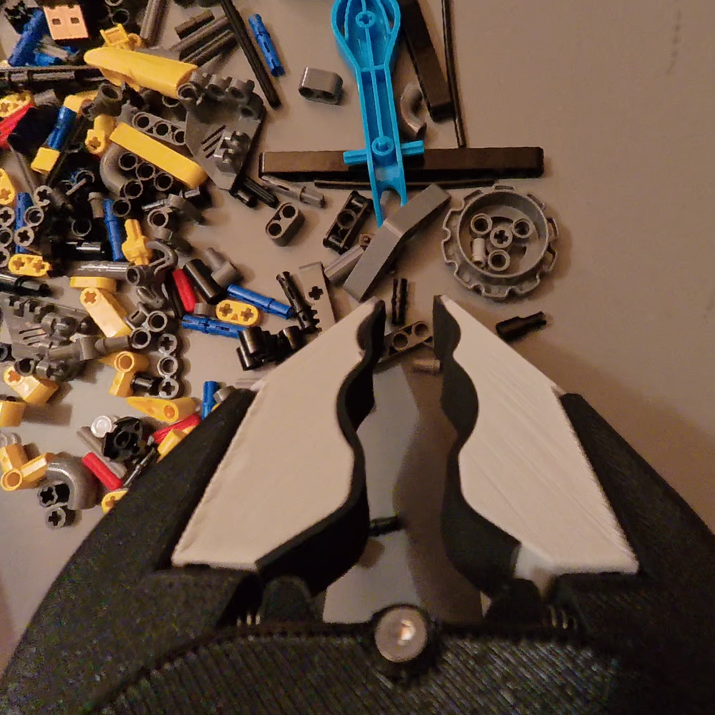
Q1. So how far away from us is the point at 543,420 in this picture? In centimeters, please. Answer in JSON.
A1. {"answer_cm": 8.4}

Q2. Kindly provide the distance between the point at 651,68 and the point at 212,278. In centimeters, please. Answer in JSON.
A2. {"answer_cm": 17.9}

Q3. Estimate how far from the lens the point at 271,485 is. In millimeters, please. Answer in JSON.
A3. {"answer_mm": 77}

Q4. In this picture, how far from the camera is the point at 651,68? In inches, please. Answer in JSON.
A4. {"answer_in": 6.0}

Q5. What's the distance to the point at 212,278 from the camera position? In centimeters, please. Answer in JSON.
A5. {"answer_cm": 16.5}

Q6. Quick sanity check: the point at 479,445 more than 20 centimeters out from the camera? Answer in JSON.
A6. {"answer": false}

